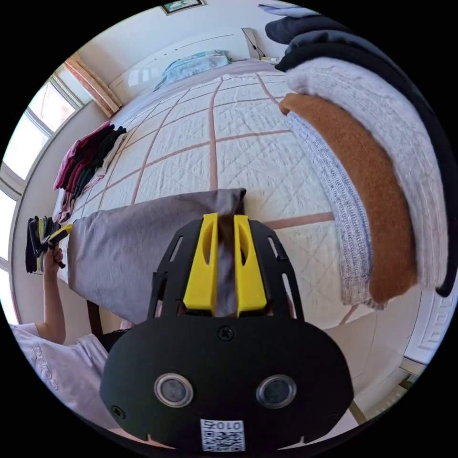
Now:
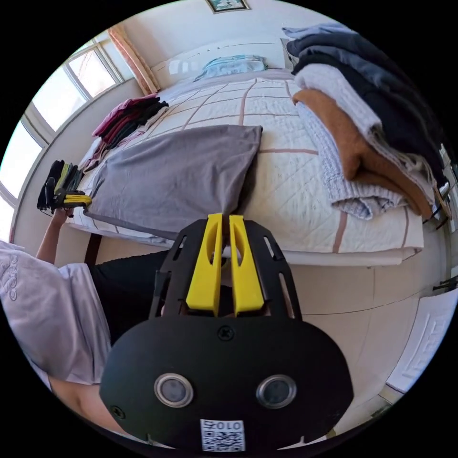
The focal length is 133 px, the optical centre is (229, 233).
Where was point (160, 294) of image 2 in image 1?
on the gripper
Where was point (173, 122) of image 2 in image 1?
[131, 161]
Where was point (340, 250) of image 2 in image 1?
[346, 320]
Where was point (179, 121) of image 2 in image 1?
[137, 160]
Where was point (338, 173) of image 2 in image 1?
[362, 273]
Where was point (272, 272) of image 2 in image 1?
on the gripper
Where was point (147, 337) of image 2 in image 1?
on the gripper
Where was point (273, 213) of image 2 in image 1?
hidden
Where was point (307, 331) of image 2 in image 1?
on the gripper
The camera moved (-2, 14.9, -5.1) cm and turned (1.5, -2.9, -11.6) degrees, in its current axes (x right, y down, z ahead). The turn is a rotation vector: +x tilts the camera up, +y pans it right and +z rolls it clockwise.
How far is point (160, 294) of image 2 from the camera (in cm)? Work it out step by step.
Same point in image 1: it moves with the camera, so can't triangulate
Depth: about 6.1 cm
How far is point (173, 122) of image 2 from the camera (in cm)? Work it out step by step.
Same point in image 1: (131, 161)
Lens distortion: too large to triangulate
Depth: about 35.8 cm
